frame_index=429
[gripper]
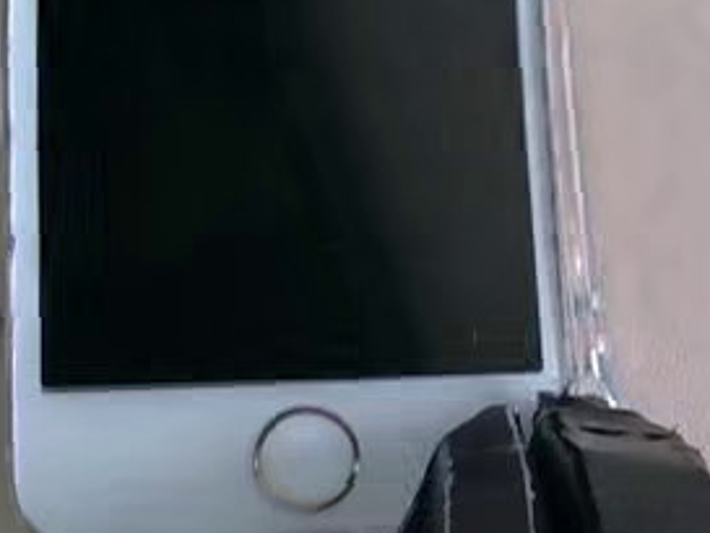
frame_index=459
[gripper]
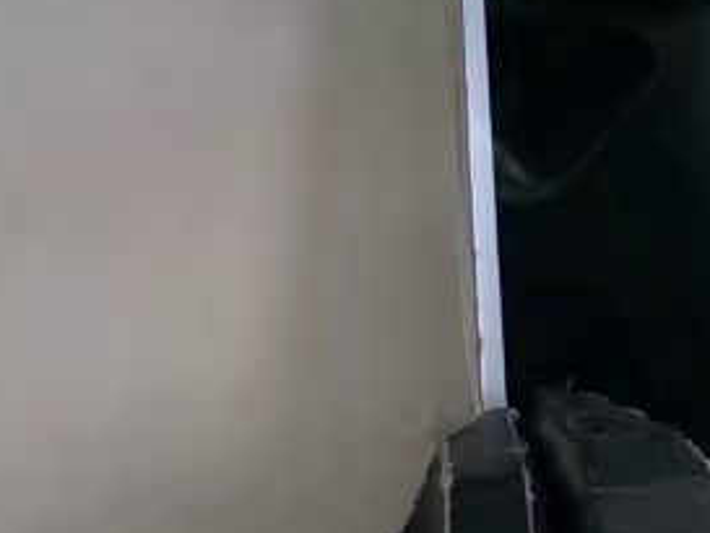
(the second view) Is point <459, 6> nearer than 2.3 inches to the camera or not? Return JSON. {"result": false}
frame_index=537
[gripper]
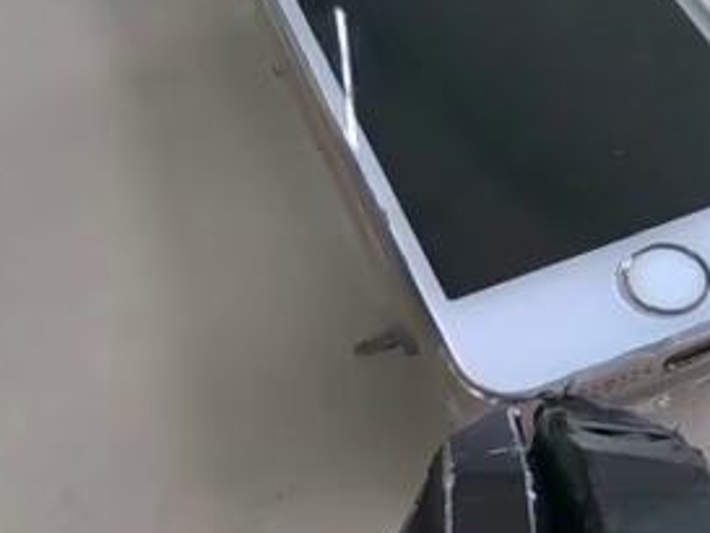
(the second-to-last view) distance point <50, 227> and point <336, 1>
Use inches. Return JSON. {"result_in": 1.9}
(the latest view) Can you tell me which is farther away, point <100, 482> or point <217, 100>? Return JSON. {"result": "point <217, 100>"}
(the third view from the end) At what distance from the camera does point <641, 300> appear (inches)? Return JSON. {"result_in": 4.3}
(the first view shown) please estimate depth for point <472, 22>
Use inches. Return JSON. {"result_in": 4.2}
